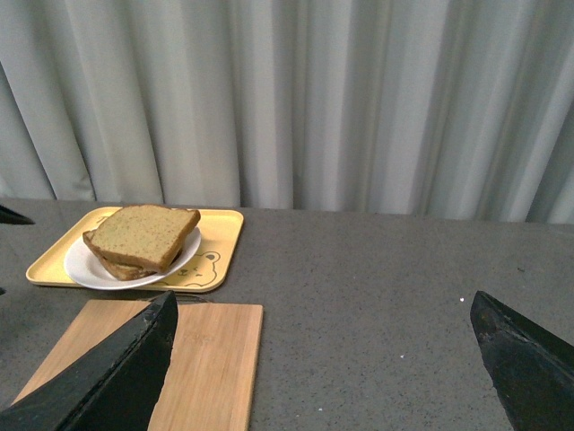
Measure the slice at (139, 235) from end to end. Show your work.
True size ~ 13.4 cm
Opposite edges: (96, 230), (184, 242)
Size in the image = sqrt((184 - 96)**2 + (242 - 230)**2) = 89 px
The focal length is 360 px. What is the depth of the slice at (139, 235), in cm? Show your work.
Distance = focal length * true size / size in the image = 360 * 13.4 / 89 = 54.2 cm
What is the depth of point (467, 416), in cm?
35.8
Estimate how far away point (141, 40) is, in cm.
59.8
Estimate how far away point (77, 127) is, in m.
0.687
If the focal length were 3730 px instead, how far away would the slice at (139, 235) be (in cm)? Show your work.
Distance = focal length * true size / size in the image = 3730 * 13.4 / 89 = 561.6 cm
